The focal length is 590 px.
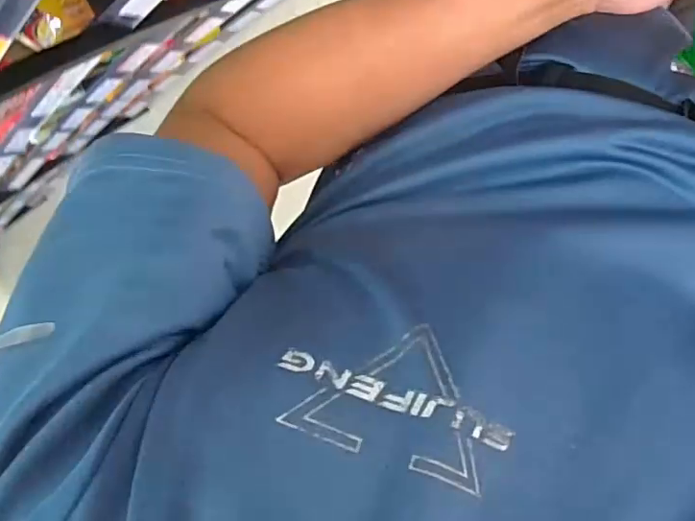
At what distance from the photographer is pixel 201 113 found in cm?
30.3

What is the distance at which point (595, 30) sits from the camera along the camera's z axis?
0.322 m

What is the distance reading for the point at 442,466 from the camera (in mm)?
158

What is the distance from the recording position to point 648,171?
9.73 inches

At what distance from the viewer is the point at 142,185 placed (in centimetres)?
21.2

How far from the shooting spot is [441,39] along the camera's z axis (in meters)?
0.280

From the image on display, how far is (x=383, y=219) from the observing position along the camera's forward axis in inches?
9.24
